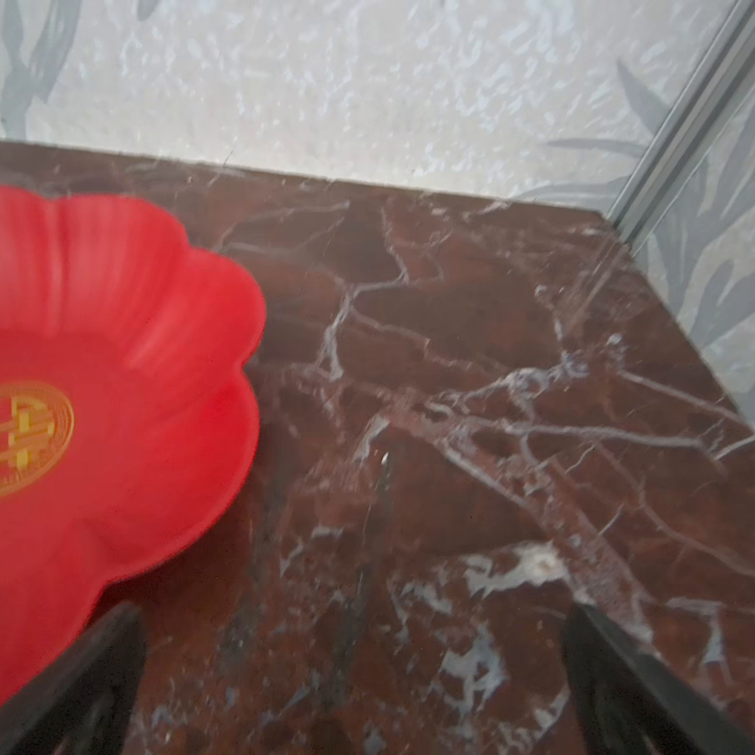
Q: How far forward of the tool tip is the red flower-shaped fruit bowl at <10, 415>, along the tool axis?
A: 12.0 cm
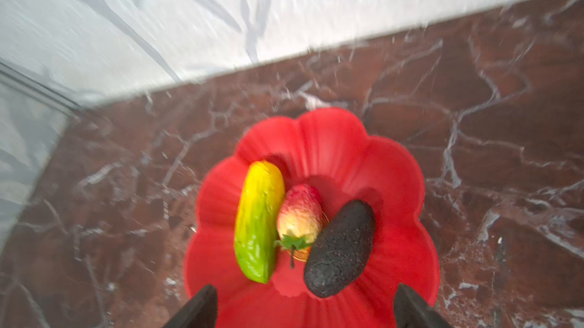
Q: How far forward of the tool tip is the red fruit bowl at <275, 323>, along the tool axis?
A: 6.9 cm
